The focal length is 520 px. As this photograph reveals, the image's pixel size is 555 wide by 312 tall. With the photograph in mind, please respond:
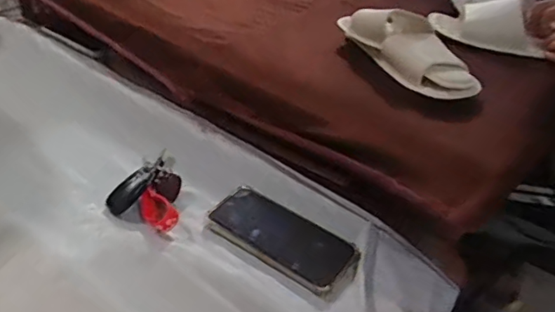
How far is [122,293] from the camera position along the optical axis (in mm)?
501

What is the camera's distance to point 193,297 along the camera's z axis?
50.7 cm

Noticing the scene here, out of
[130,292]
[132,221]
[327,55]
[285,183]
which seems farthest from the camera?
[327,55]

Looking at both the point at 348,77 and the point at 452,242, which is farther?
the point at 348,77

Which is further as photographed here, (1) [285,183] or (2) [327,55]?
(2) [327,55]

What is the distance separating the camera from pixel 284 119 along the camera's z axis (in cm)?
67.7

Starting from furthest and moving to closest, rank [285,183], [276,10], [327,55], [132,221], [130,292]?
[276,10], [327,55], [285,183], [132,221], [130,292]

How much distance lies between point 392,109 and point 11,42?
67.4 centimetres

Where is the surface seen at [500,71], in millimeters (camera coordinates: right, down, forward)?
(344, -130, 810)

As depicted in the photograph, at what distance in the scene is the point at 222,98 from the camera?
72.0 cm

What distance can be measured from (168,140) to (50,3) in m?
0.410

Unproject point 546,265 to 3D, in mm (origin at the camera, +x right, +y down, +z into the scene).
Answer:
(483, 197, 944)

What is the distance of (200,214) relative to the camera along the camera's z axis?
1.974 ft

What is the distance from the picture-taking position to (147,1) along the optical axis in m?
0.867

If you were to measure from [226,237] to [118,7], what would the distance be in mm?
516

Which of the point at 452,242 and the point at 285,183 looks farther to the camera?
the point at 285,183

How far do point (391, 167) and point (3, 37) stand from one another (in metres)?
0.729

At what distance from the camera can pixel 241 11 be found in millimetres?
838

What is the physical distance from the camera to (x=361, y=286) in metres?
0.540

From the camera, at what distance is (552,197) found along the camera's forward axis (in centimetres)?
93.2

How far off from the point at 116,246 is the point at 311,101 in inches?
11.97

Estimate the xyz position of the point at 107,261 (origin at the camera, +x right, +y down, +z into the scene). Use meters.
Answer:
(-0.175, 0.108, 0.536)

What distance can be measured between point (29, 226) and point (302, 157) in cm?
33.8
